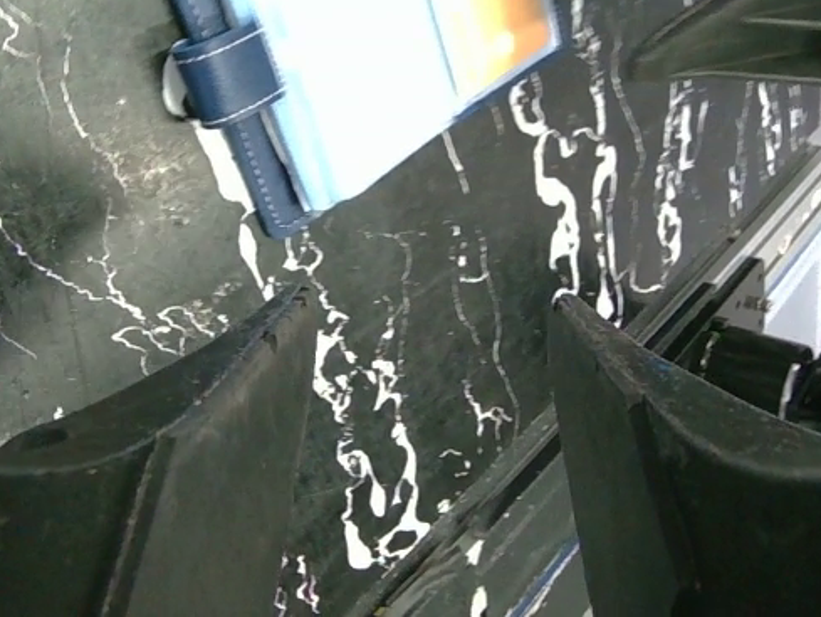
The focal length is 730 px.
After a 13 cm push forward along its pointing axis, is the end effector still shy of the card holder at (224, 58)? Write 1 for yes and 0 for no.
=> 0
How far should the hand move laterally to line up with the card holder, in cm?
=> 5.2 cm to the left
